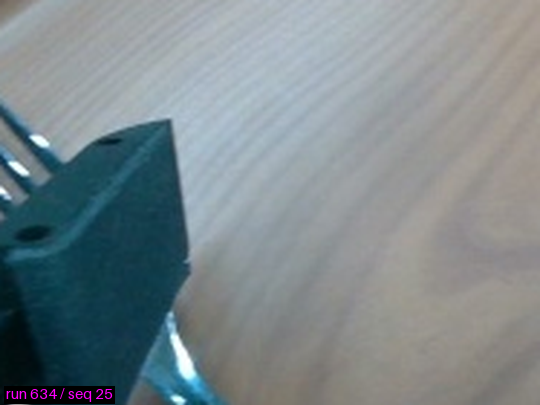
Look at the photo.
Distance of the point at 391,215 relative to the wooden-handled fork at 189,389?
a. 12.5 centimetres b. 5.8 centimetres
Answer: b
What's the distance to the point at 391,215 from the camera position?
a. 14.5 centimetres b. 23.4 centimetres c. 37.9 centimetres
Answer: a
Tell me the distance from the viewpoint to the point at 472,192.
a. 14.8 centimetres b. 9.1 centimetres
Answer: a
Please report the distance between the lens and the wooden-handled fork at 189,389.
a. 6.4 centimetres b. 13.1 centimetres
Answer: b
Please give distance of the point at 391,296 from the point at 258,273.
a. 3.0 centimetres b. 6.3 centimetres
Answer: a
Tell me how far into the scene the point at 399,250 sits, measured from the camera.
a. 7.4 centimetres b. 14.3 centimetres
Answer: b
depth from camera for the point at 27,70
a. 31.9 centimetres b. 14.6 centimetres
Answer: b
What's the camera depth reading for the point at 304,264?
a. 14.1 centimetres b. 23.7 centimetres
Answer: a
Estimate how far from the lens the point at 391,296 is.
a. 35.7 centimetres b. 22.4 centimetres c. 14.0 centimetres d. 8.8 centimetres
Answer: c
